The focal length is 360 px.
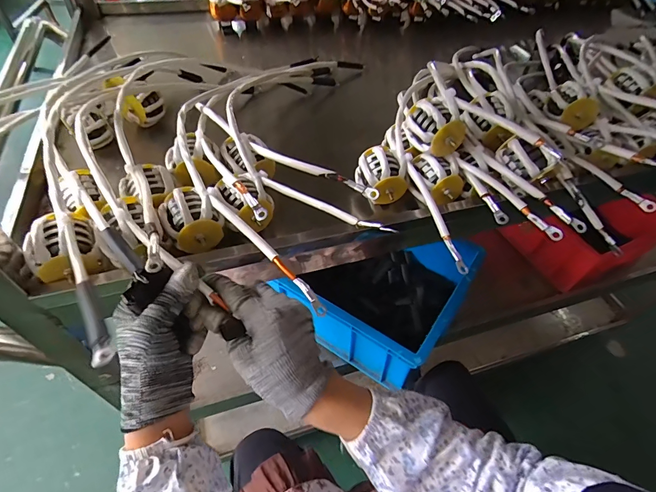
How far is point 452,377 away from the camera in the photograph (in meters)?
0.72

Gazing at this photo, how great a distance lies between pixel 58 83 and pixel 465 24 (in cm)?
75.1

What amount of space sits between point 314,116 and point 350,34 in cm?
37.9

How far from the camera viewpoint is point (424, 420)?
310 mm

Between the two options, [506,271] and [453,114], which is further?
[506,271]

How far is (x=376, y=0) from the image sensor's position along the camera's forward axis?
2.494 feet

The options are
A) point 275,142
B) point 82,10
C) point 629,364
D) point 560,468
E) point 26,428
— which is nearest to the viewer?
point 560,468

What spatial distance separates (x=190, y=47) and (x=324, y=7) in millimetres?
307

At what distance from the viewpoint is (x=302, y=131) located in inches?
22.64

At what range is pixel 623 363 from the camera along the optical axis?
4.617 ft

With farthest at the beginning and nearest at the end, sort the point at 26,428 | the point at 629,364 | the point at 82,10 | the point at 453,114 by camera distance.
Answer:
1. the point at 629,364
2. the point at 26,428
3. the point at 82,10
4. the point at 453,114

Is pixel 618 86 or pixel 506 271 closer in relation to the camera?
pixel 618 86

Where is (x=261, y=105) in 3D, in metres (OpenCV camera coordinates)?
(-0.110, -0.232, 0.598)

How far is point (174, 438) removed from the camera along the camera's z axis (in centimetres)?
28.5

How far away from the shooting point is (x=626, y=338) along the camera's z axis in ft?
4.56

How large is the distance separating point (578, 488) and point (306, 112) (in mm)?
558

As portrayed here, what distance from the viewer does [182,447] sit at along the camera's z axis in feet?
0.93

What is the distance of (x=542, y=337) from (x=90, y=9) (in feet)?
5.17

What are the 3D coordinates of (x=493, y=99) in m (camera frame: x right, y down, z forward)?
(0.199, -0.176, 0.434)

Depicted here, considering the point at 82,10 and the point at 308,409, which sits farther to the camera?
the point at 82,10

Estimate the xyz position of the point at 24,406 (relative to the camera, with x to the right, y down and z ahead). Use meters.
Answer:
(-0.954, 0.504, 1.145)

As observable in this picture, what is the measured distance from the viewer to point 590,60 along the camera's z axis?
53.5 centimetres

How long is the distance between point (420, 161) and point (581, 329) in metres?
1.25
